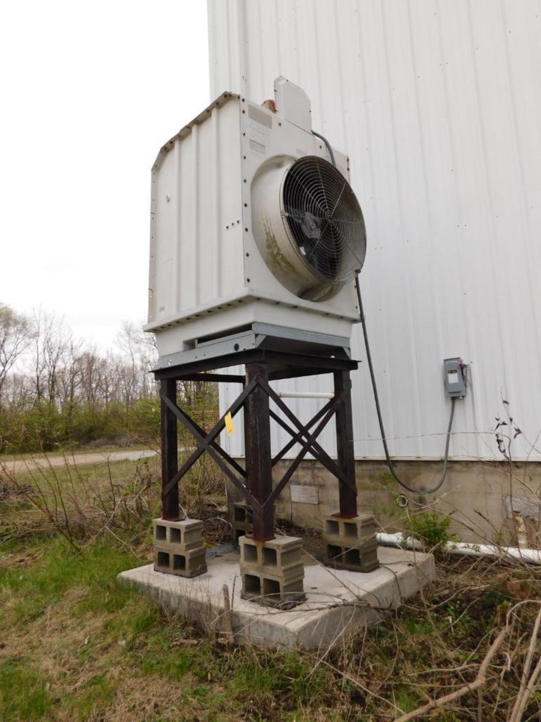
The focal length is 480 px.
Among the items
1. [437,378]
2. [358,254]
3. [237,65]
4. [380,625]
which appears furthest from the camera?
[237,65]

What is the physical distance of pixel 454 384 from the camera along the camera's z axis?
13.3 ft

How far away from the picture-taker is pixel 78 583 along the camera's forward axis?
142 inches

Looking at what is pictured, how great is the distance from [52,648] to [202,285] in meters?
2.34

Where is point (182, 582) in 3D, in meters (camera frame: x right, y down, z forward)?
(-0.58, 1.45, 3.14)

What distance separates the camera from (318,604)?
2664 mm

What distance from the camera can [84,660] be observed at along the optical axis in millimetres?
2596

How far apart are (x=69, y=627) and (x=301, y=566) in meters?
1.52

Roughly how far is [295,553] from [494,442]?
2.07 metres

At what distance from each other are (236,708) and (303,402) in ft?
10.7

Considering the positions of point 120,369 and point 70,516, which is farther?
point 120,369

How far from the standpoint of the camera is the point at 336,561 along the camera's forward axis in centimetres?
336

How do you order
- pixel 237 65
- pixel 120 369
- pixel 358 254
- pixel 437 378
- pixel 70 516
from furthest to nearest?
pixel 120 369
pixel 237 65
pixel 70 516
pixel 437 378
pixel 358 254

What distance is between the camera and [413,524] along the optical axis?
3855mm

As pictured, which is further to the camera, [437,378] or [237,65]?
[237,65]

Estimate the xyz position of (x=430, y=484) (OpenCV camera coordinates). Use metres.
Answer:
(1.37, 1.06, 4.13)

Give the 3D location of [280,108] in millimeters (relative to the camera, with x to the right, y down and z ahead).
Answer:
(73, -1851, 3533)

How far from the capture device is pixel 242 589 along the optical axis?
9.28 ft

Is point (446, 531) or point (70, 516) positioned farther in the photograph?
point (70, 516)

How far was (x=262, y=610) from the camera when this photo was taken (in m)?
2.60

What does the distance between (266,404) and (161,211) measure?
1.85 metres

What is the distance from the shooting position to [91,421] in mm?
17625

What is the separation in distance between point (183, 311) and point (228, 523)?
2.60m
